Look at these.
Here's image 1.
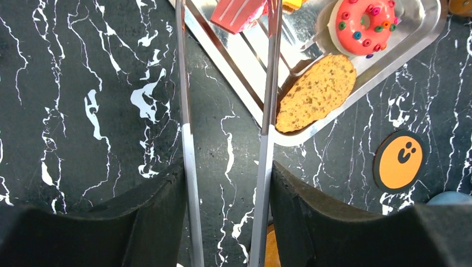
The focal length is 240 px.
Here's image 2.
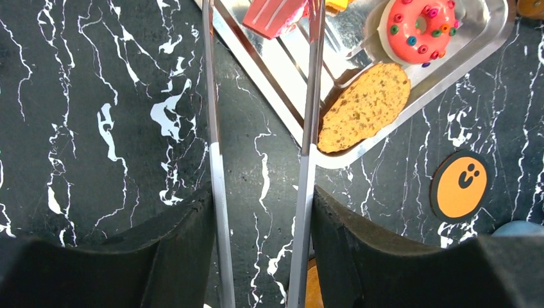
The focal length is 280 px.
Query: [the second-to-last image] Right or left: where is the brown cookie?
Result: right
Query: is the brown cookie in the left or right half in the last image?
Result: right
